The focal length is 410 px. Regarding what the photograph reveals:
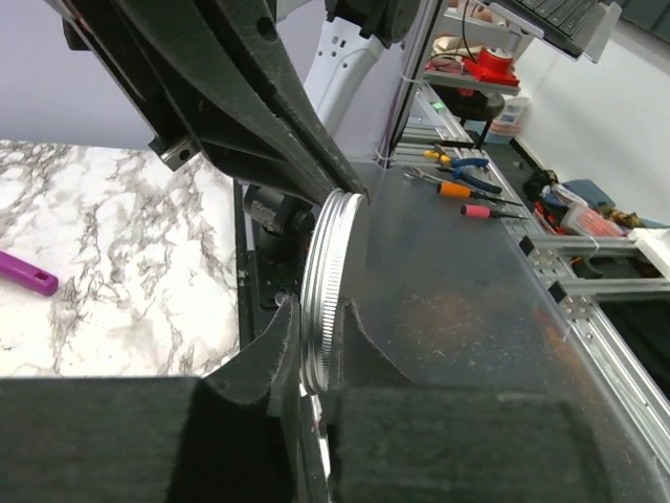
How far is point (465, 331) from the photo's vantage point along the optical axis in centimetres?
60.9

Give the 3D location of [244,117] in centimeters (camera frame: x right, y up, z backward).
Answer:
(-3.7, 5.4, -16.0)

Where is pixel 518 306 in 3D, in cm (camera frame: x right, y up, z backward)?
(29.7, -8.2, -67.3)

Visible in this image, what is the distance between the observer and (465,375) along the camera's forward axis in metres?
0.557

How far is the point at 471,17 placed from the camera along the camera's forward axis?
0.705 m

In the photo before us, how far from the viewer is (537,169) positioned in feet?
9.077

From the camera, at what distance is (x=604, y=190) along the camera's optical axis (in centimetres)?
234.0

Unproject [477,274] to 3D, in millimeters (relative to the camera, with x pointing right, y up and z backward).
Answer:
(239, -30, -702)

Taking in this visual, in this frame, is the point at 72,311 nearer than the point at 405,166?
Yes

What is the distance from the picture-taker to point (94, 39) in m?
0.149

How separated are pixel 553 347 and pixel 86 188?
0.768m

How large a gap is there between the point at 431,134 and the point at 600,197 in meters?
1.698

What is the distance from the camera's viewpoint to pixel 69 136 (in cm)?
71.0

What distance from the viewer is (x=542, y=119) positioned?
2.759m

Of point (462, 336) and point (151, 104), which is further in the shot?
point (462, 336)

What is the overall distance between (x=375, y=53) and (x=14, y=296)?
516mm

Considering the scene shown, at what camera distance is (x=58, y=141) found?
0.712m

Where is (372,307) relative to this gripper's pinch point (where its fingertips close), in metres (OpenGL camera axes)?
(0.056, -0.055, -0.449)

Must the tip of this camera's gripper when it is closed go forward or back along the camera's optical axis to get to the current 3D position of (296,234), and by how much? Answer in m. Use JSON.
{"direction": "forward", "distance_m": 0.381}

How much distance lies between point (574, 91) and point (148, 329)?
9.325ft

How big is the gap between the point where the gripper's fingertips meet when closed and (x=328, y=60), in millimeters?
398

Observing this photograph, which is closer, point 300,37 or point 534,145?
point 300,37

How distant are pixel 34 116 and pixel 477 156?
2.964 ft

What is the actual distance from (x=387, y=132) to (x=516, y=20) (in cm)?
33.7

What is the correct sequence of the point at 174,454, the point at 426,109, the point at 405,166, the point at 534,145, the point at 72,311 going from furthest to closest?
the point at 534,145, the point at 426,109, the point at 405,166, the point at 72,311, the point at 174,454

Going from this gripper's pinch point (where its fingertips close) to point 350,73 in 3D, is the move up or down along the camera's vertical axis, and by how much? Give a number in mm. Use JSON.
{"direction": "up", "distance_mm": 228}

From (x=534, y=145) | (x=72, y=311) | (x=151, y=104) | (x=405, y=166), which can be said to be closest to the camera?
(x=151, y=104)
